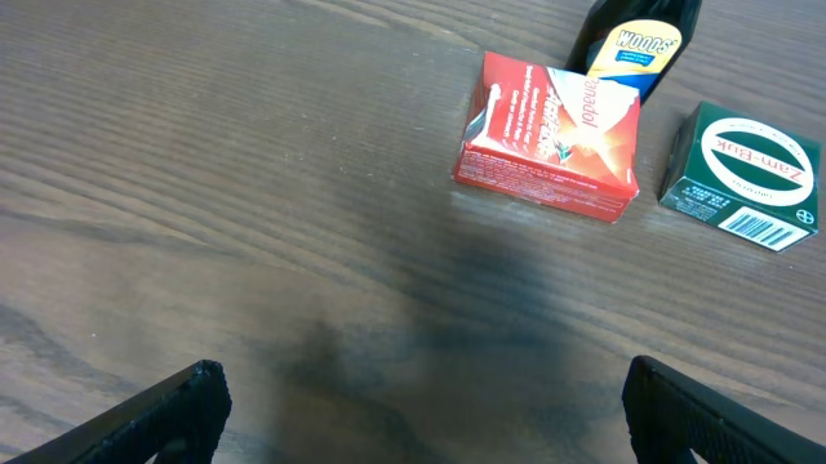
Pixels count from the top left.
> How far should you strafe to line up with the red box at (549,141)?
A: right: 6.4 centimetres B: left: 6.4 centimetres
A: right: 6.4 centimetres
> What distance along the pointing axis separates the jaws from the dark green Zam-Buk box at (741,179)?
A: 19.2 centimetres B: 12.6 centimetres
B: 12.6 centimetres
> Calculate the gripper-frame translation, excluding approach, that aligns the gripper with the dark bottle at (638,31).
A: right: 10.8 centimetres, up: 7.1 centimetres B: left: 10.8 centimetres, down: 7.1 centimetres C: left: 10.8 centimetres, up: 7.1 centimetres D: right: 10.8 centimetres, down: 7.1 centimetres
A: right: 10.8 centimetres, up: 7.1 centimetres
